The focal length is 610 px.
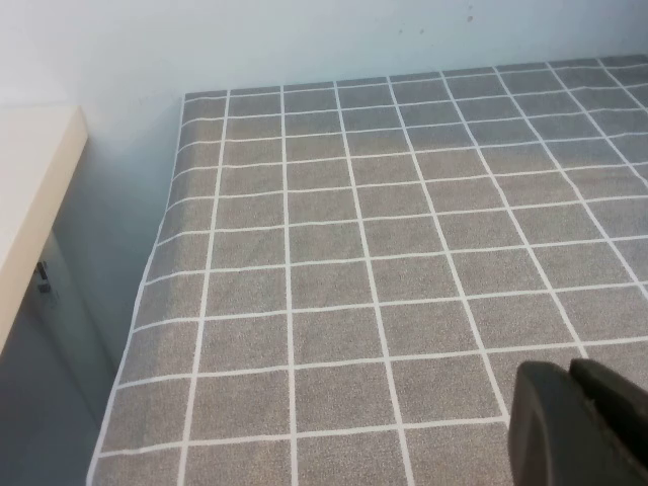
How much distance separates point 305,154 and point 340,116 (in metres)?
0.069

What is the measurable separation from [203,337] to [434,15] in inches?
15.25

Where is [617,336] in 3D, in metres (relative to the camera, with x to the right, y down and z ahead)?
(0.161, 0.046, 0.334)

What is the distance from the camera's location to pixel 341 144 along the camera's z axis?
1.688 feet

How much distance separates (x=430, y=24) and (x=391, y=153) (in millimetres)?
163

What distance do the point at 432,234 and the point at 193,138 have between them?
245mm

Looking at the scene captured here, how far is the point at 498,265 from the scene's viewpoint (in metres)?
0.385

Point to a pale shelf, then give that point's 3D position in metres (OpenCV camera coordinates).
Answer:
[31, 193], at (-0.232, -0.046, 0.497)

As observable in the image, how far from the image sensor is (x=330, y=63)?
59.8 cm

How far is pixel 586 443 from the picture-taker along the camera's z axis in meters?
0.081

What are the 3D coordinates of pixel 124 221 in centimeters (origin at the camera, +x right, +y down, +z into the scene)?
(-22.6, -3.5, 70.8)

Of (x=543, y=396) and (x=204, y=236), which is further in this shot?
(x=204, y=236)

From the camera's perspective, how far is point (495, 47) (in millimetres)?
594

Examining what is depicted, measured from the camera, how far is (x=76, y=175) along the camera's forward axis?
2.197ft

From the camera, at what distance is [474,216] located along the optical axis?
1.396ft

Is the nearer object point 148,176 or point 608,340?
point 608,340

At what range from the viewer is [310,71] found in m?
0.603

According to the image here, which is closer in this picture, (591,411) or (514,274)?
(591,411)
